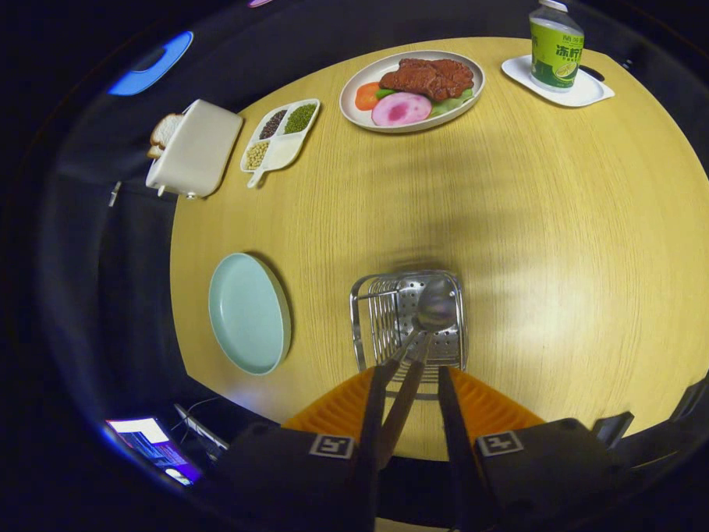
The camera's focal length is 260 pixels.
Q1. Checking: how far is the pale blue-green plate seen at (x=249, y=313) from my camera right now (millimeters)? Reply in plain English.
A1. Along the camera's viewing axis, the pale blue-green plate seen at (x=249, y=313) is 380 millimeters out.

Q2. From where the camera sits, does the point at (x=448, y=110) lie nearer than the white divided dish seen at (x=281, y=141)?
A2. Yes

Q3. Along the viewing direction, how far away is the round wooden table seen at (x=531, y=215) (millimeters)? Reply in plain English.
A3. In camera coordinates, the round wooden table seen at (x=531, y=215) has a depth of 202 millimeters.

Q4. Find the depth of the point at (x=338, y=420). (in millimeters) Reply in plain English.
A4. Looking through the camera, the point at (x=338, y=420) is about 84 millimeters away.

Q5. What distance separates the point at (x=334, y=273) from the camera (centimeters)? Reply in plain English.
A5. Looking through the camera, the point at (x=334, y=273) is about 30.8 centimeters away.

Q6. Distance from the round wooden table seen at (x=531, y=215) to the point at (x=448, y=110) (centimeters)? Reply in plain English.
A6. As the crow flies, the point at (x=448, y=110) to the round wooden table seen at (x=531, y=215) is 17.5 centimeters.

